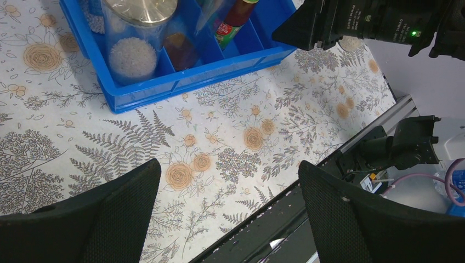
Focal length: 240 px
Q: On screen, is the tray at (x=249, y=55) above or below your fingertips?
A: The tray at (x=249, y=55) appears above the fingertips in the photo.
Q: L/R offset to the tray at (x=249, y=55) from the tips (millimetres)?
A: It comes to 25 mm to the right.
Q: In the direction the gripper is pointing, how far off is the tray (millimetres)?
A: Roughly 232 mm ahead of the tips.
